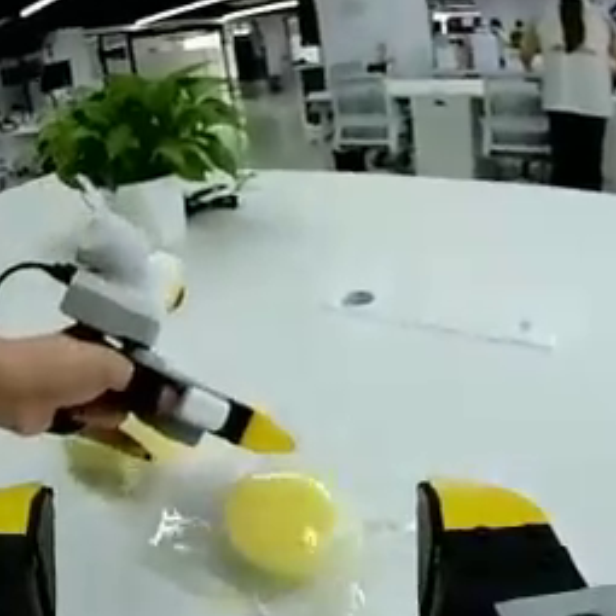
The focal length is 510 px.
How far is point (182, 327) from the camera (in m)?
0.639
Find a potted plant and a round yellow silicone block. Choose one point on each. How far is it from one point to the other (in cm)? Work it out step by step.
Potted plant: at (138, 136), depth: about 82.0 cm
Round yellow silicone block: at (276, 515), depth: about 29.4 cm
Offset in the image plane: about 41.8 cm
Depth offset = 82.0 - 29.4 = 52.6 cm
Total distance = sqrt(offset in the image plane^2 + depth offset^2) = sqrt(41.8^2 + 52.6^2) = 67.2 cm
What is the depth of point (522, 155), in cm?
276.8
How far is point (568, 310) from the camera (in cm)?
50.4
